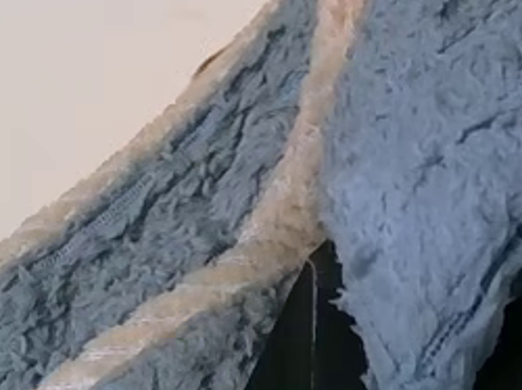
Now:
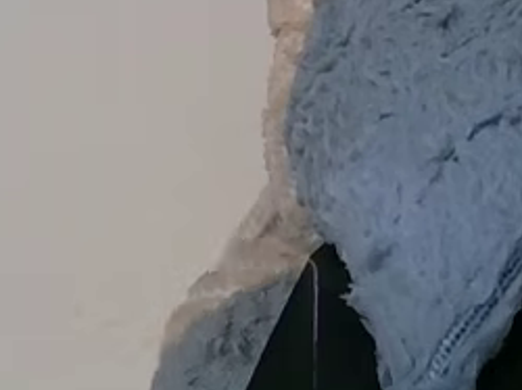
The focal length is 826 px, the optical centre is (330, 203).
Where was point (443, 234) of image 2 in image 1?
moved
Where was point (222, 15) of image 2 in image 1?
out of view
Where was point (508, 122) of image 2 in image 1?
moved
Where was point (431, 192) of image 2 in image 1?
moved
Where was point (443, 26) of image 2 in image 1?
moved
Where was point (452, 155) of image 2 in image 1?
moved
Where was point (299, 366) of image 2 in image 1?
on the gripper
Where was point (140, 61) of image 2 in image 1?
out of view
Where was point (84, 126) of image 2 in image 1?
out of view
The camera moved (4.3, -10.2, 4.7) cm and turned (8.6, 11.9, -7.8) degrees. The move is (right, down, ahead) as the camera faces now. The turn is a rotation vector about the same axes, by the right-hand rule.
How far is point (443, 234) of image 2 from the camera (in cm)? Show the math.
Same point in image 1: it moved, so can't triangulate
Depth: about 8.8 cm
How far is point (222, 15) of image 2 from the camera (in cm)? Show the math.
Same point in image 1: out of view, so can't triangulate
Depth: about 16.6 cm
